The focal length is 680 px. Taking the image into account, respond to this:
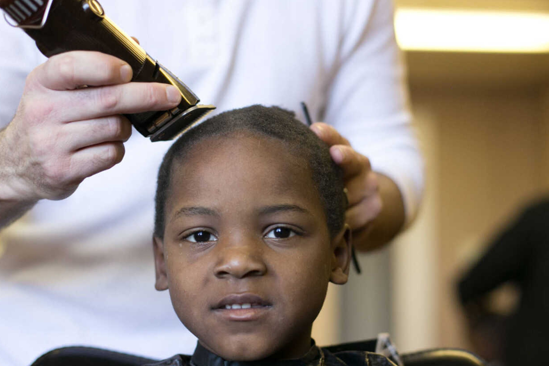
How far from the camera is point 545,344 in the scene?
291 cm

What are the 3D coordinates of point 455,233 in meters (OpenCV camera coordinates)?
(1.52, 0.43, 5.67)

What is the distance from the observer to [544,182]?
5.68 metres

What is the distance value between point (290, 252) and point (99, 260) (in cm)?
43

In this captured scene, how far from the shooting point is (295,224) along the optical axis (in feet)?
3.09

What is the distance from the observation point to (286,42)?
129 cm

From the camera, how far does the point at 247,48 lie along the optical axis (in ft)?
4.16

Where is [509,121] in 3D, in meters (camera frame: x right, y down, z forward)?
(2.03, -0.53, 5.81)

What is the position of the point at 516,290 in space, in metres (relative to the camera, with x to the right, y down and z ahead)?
(1.54, 0.68, 4.28)

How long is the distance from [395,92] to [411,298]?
445cm

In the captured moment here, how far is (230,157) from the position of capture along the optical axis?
949 millimetres

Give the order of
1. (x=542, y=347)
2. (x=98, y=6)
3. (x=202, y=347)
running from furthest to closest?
(x=542, y=347)
(x=202, y=347)
(x=98, y=6)

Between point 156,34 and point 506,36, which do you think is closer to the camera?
point 156,34

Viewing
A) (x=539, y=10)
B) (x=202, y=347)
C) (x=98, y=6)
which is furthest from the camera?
(x=539, y=10)

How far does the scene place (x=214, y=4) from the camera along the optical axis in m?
1.24

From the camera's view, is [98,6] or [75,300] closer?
[98,6]

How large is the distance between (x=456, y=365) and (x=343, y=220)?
0.28 m

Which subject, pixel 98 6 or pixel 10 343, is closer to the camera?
pixel 98 6

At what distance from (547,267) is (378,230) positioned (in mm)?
1967

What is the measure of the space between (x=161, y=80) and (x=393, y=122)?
2.34 feet

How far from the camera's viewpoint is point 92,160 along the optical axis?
0.85 m

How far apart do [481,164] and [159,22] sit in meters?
4.98

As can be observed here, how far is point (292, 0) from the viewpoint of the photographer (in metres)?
1.33
